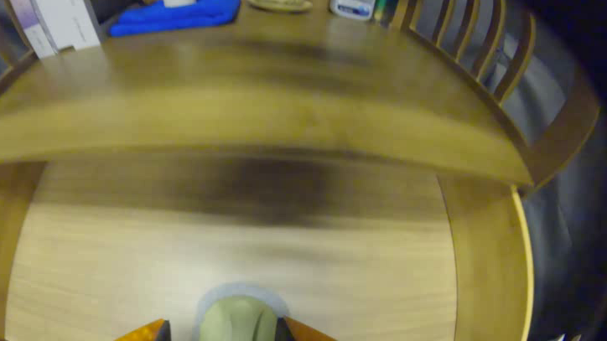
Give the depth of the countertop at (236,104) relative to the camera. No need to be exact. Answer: about 155 millimetres
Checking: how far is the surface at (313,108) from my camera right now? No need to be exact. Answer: about 166 millimetres
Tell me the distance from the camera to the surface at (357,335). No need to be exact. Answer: about 179 millimetres
